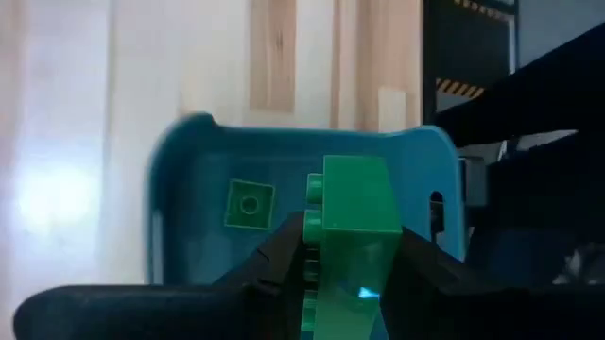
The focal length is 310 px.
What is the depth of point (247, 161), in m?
0.23
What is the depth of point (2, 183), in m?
0.17
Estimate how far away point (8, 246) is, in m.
0.18
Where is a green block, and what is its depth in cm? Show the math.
Location: (249, 212)
Edges: (227, 202), (272, 207)
Size in the image = √((272 - 227)² + (207 - 202)²) = 45 px
Actual size ≈ 3.3 cm
Distance from the camera = focal length × actual size / size in the image = 310 × 3.3 / 45 = 22.7 cm
